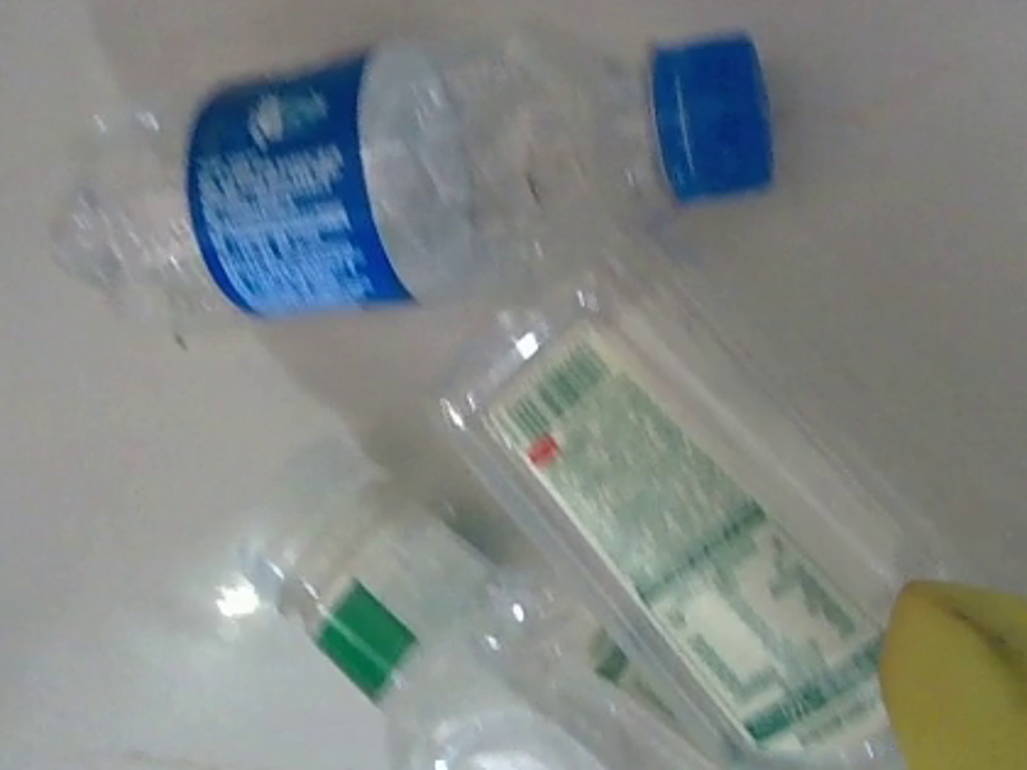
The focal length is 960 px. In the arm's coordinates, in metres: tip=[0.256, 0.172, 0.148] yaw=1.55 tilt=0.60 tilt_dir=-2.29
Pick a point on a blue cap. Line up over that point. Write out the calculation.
Blue cap: pixel (707, 84)
Going straight down, the gripper lands at: (618, 446)
Gap right in the image ≈ 0.008 m
Gap up in the image ≈ 0.062 m
Image right, in the arm's axes = (cos(yaw), sin(yaw)) = (cos(1.55), sin(1.55)) = (0.021, 1.000)
Image up, in the arm's axes = (-sin(yaw), cos(yaw)) = (-1.000, 0.021)
Move = gap right × image right + gap up × image up = 0.008 × (0.021, 1.000) + 0.062 × (-1.000, 0.021) = (-0.062, 0.009) m
New position = tip + move = (0.256, 0.172) + (-0.062, 0.009) = (0.194, 0.181) m
Length of the move = √((-0.062)² + 0.009²) = 0.063 m
Already lined up (within 0.02 m)? 0.063 ≥ 0.02, so no
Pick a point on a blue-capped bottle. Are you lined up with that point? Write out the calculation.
Blue-capped bottle: pixel (397, 172)
Going straight down, the gripper lands at: (618, 446)
Gap right in the image ≈ -0.046 m
Gap up in the image ≈ 0.046 m
Image right, in the arm's axes = (cos(yaw), sin(yaw)) = (cos(1.55), sin(1.55)) = (0.021, 1.000)
Image up, in the arm's axes = (-sin(yaw), cos(yaw)) = (-1.000, 0.021)
Move = gap right × image right + gap up × image up = -0.046 × (0.021, 1.000) + 0.046 × (-1.000, 0.021) = (-0.047, -0.045) m
New position = tip + move = (0.256, 0.172) + (-0.047, -0.045) = (0.209, 0.127) m
Length of the move = √((-0.047)² + (-0.045)²) = 0.065 m
Lined up (within 0.02 m)? 0.065 ≥ 0.02, so no
